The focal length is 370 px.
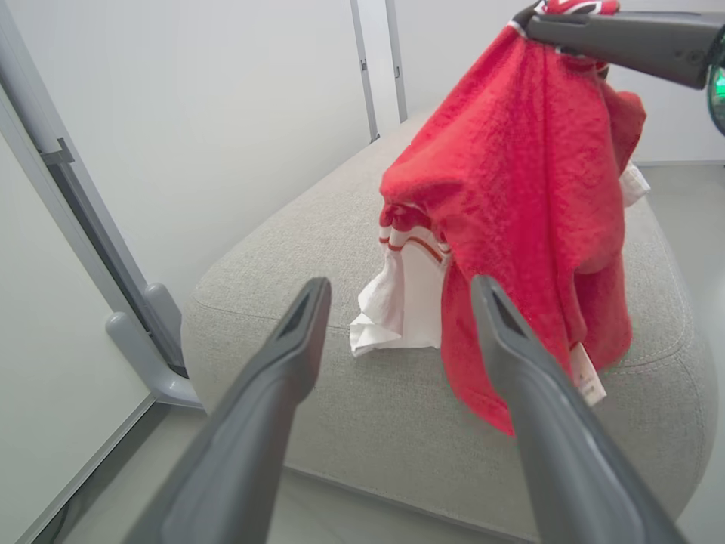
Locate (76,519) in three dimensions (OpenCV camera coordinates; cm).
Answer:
(-44.2, 38.4, 61.2)

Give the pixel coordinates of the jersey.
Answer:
(524, 188)

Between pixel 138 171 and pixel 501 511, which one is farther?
pixel 138 171

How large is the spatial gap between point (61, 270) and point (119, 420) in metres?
0.263

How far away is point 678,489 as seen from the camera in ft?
0.836

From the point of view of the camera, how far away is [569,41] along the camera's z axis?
0.150 meters

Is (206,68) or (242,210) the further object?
(242,210)

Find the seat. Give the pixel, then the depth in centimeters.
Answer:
[304,250], 43.6 centimeters

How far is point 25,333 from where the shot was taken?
0.524 meters

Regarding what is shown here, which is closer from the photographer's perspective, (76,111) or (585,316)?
(585,316)

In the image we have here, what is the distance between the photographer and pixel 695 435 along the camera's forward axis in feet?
0.787

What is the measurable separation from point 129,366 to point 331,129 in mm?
854

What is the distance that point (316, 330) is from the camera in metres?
0.093

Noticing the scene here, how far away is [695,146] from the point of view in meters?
1.120

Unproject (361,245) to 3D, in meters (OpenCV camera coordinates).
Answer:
(0.000, -0.030, 0.413)

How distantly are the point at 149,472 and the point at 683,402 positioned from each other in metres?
0.760

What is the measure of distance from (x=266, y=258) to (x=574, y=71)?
0.368 m

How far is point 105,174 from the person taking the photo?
0.603m

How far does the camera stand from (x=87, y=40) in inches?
21.85
